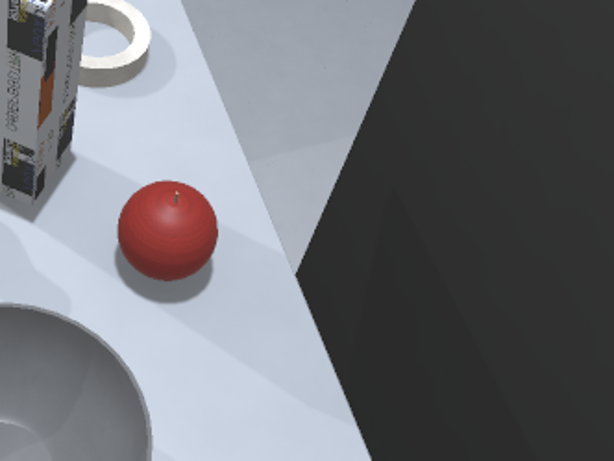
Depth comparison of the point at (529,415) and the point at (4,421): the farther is the point at (529,415).
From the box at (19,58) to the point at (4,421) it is 0.25 meters.
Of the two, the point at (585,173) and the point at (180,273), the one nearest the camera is the point at (180,273).
